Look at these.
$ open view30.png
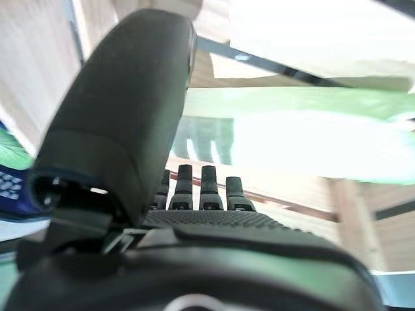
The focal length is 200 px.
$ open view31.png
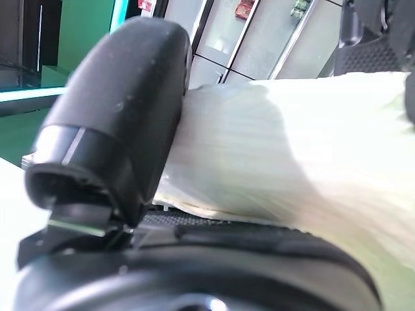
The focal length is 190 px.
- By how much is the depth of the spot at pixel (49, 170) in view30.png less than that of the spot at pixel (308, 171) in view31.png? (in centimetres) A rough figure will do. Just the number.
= 3
